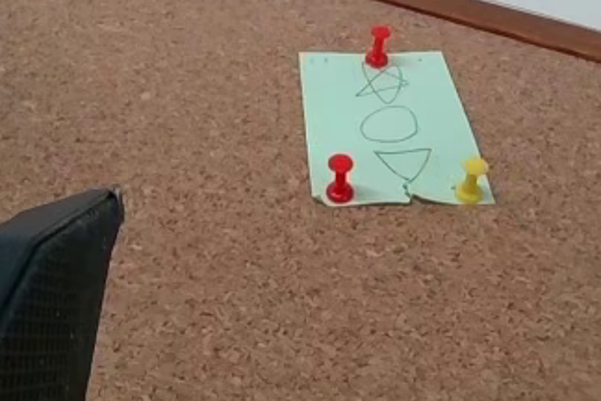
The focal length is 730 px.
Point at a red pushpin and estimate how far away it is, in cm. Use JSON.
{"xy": [340, 192], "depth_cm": 19.7}
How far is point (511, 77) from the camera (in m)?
0.245
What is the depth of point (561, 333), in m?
0.164
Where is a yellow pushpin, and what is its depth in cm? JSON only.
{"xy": [468, 192], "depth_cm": 19.8}
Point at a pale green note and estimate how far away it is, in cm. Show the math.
Position in the image: (399, 117)
Edges: (306, 129), (469, 126)
Span in the image = sqrt((469 - 306)^2 + (129 - 126)^2) = 163 px
Actual span ≈ 5.0 cm
Depth = focal length * actual span / span in the image = 730 * 5.0 / 163 = 22.4 cm
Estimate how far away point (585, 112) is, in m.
0.231
